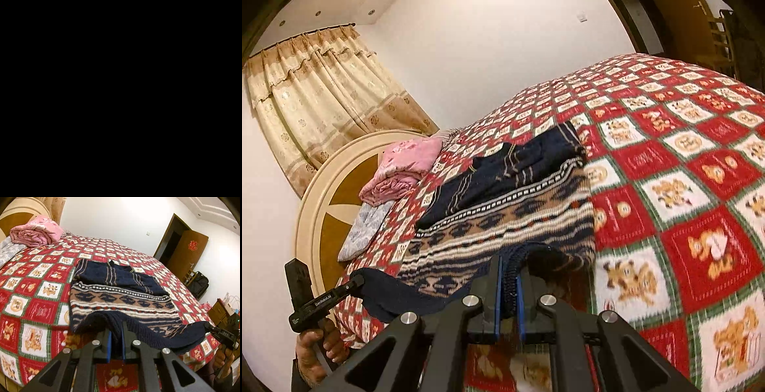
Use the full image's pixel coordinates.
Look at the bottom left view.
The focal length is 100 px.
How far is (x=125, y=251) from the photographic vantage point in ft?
3.476

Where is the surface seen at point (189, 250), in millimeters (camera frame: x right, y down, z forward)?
(2011, -1278, 2010)

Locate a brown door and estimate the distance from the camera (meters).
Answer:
[188,254], 2.066 meters

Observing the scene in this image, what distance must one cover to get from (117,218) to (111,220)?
0.139m

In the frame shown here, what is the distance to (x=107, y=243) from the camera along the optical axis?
1.150 meters

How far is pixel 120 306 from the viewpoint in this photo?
300mm

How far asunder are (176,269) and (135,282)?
8.893 feet

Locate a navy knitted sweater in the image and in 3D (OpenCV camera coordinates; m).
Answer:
(119, 299), at (-0.002, 0.017, 0.324)

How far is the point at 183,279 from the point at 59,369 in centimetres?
287.1

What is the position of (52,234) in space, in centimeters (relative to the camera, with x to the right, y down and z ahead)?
(-52.9, -48.9, 50.6)

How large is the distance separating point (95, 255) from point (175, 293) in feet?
2.090

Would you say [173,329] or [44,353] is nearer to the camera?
[44,353]

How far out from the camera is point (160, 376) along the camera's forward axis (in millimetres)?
47

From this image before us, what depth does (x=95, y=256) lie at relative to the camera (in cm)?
58.2

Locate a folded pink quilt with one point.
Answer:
(36,233)

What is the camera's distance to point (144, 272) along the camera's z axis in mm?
663

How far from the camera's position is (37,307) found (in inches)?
7.31

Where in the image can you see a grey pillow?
(4, 252)

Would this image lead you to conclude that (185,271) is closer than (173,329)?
No

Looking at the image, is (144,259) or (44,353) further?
(144,259)

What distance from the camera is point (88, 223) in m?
1.546
